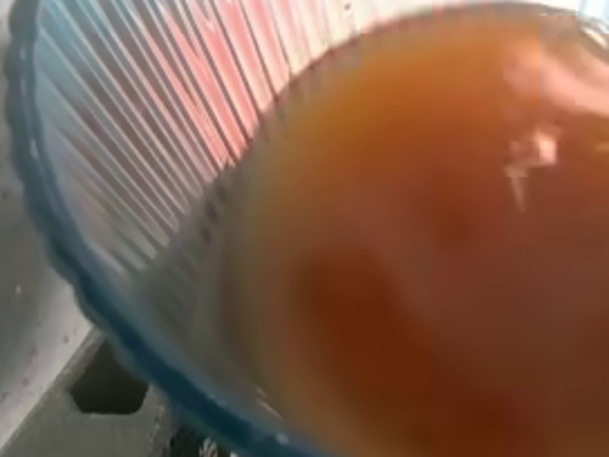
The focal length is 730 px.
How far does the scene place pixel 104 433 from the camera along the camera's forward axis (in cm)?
8.3

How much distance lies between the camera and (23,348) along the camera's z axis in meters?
0.312

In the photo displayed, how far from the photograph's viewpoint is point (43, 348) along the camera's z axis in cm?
31.2

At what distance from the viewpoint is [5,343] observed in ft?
1.023

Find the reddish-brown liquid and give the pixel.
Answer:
(486, 245)
